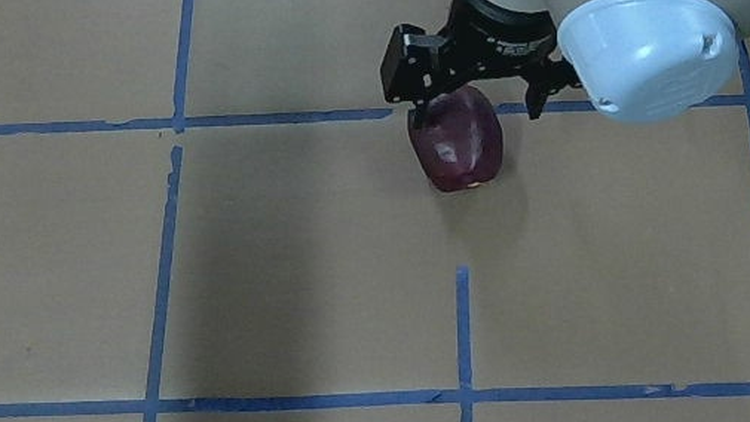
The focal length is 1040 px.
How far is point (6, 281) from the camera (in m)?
0.84
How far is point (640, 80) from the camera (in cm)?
48.4
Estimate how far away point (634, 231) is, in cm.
83.2
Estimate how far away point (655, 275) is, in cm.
81.9
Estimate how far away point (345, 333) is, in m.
0.81
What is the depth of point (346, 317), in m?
0.82
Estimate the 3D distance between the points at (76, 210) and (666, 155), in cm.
49.3
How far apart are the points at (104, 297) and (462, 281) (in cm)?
28.8
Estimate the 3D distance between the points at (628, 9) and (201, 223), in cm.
49.1
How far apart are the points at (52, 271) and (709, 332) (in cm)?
52.4
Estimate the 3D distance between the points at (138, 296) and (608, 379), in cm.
37.6
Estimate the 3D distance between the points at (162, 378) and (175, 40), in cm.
30.1
